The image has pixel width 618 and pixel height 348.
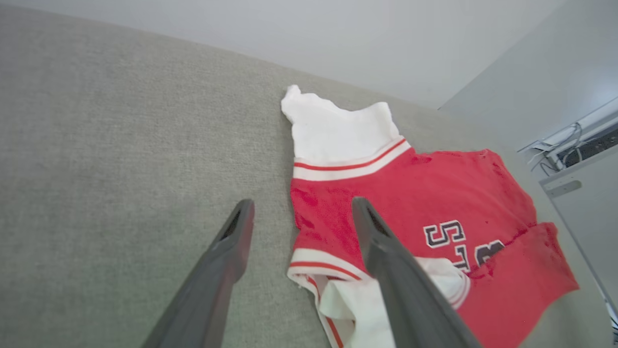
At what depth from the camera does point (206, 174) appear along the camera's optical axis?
0.694 ft

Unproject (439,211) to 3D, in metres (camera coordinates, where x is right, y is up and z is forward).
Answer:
(0.155, -0.045, 0.299)

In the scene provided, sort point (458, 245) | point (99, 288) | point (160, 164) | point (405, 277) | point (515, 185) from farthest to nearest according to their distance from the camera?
1. point (515, 185)
2. point (458, 245)
3. point (160, 164)
4. point (99, 288)
5. point (405, 277)

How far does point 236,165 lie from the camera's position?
0.227 m

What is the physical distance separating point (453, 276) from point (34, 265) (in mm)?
323

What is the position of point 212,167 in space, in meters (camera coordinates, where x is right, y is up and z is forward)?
(-0.085, 0.006, 0.217)

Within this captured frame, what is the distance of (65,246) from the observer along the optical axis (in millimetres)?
151

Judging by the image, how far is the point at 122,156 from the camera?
0.194m

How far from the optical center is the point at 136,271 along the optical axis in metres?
0.158

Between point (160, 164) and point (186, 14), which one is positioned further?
point (186, 14)

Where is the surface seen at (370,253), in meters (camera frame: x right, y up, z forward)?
(0.020, -0.026, 0.081)

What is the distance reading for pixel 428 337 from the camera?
5.5cm

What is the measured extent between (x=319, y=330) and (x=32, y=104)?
293 mm

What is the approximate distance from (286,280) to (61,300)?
0.138 meters

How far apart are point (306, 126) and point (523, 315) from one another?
0.317 metres

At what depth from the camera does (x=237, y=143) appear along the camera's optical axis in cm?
24.2

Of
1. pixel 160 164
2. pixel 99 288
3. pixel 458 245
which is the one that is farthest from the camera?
pixel 458 245

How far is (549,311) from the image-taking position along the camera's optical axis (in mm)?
296

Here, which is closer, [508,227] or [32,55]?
[32,55]

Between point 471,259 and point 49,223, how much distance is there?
38.0 cm

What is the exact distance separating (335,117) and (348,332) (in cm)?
22.3

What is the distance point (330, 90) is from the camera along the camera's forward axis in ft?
1.176

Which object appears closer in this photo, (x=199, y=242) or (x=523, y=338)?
(x=199, y=242)
